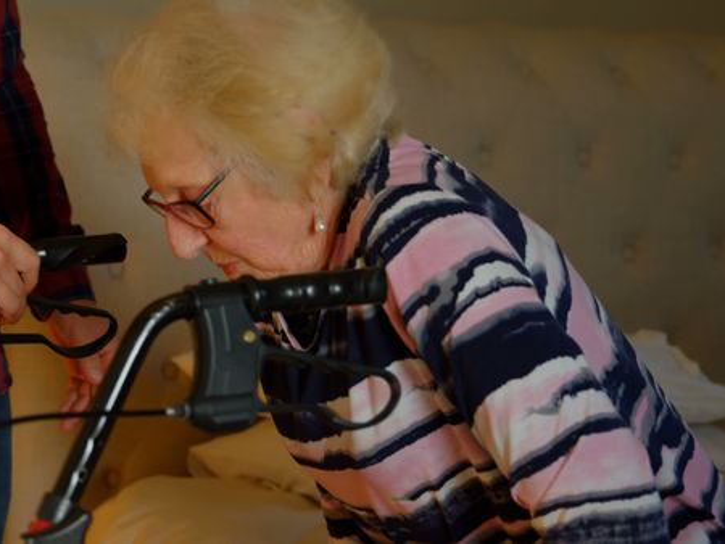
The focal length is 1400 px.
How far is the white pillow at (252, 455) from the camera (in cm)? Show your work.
Endpoints: (185, 460), (317, 490)
True span ≈ 21.2 cm
Span in the image = √((317 − 185)² + (490 − 460)²) = 135 px
Distance from the camera = focal length × true span ÷ span in the image = 1400 × 21.2 ÷ 135 = 219.9 cm
